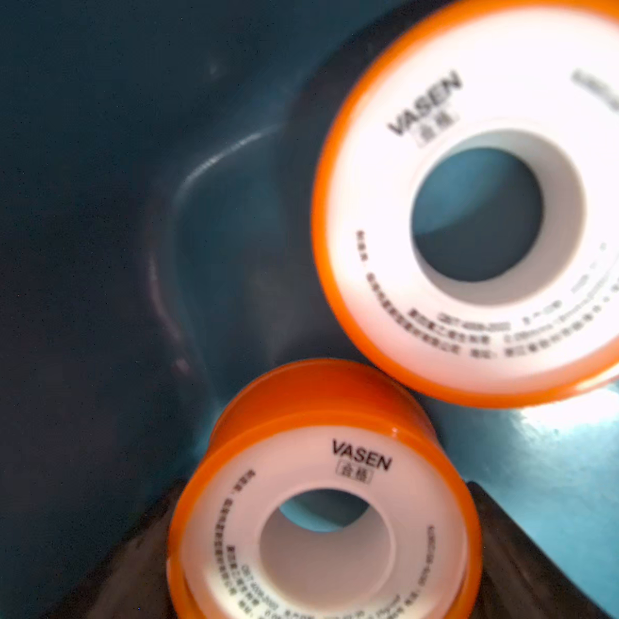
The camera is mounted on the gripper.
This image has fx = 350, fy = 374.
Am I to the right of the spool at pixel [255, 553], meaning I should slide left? yes
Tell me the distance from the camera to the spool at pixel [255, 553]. 2.8 inches
